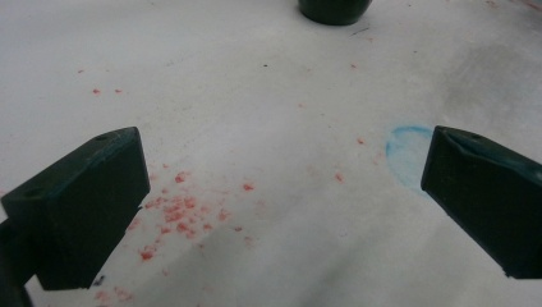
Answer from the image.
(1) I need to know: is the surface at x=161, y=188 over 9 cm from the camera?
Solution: Yes
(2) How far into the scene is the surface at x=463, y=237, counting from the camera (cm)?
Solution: ~18.5 cm
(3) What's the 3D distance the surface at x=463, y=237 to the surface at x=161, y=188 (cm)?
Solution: ~20.1 cm
